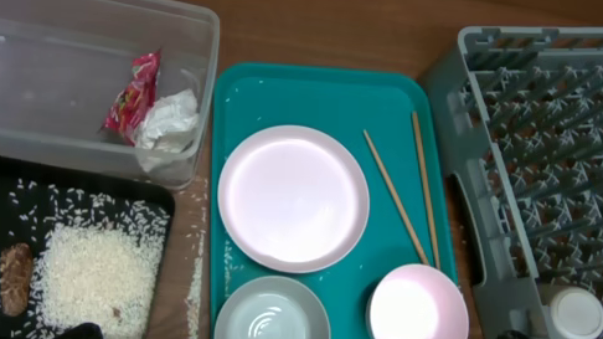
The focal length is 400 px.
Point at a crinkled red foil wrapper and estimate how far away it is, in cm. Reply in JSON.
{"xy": [134, 101], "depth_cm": 45.9}
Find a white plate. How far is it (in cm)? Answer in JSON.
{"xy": [294, 203], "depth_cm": 50.6}
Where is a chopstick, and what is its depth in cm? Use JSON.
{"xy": [388, 181], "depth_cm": 53.8}
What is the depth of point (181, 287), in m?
0.46
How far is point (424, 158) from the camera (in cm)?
56.4
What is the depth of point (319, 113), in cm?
55.2
